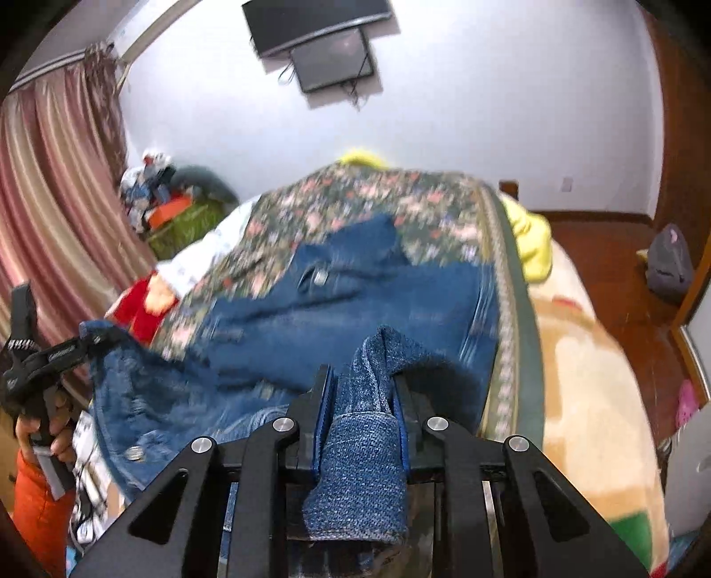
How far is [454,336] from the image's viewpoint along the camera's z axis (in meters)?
0.255

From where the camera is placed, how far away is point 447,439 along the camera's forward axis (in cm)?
6.8

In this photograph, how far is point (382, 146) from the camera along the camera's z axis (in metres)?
1.335

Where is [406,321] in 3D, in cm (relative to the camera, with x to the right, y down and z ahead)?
(5.3, 2.3, 29.4)

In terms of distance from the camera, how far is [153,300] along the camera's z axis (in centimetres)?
60.8

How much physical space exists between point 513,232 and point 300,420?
1.523 ft

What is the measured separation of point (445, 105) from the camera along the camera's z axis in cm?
110.4

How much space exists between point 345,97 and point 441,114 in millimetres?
517

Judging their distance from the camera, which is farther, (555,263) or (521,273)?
(555,263)

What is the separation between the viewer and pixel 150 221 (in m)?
1.282

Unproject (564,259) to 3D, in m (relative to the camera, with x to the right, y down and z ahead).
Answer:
(0.431, -0.084, 0.450)

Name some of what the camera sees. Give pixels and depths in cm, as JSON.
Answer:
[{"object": "bed", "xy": [578, 356], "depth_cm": 21.3}, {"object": "denim jacket", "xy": [356, 307], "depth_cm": 34.6}]

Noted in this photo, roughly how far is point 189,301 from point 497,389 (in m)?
0.605

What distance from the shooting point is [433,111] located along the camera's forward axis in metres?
1.143

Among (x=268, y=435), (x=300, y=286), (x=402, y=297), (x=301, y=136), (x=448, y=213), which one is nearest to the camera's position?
(x=268, y=435)

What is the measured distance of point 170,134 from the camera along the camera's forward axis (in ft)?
4.372

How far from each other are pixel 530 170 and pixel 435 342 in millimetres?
1552

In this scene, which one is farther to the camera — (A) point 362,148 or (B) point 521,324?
(A) point 362,148
